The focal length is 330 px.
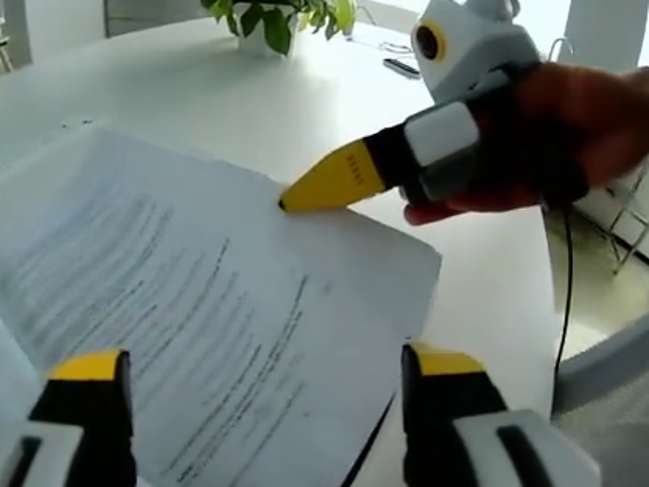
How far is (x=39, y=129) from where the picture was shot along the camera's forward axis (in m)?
0.30

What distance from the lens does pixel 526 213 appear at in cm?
36.1

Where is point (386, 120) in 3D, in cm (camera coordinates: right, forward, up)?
(9.9, 46.8, 18.2)

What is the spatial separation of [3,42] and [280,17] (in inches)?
82.82

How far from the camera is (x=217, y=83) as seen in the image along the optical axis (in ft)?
1.57

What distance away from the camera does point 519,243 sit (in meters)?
0.32

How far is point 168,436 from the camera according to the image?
13.2 centimetres

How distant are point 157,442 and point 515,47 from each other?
28.1 centimetres

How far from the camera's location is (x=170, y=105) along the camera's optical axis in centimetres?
39.9

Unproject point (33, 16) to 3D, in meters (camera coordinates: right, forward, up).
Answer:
(-2.012, 1.187, 1.586)

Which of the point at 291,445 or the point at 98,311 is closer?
the point at 291,445

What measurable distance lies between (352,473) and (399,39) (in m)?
1.49

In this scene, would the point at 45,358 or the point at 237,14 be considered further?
the point at 237,14

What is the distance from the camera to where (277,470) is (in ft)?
0.44

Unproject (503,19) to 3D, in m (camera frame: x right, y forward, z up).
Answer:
(0.113, 0.138, 0.122)

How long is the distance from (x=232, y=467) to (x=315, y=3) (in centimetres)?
65.7

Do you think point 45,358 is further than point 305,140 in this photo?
No

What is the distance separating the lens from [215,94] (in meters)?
0.45

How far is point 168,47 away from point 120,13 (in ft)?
9.18

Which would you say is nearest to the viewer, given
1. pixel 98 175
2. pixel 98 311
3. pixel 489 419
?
pixel 489 419

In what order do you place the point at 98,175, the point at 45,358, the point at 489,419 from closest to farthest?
1. the point at 489,419
2. the point at 45,358
3. the point at 98,175

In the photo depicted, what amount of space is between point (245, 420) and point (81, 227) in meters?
0.19

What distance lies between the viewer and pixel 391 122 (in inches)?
18.36
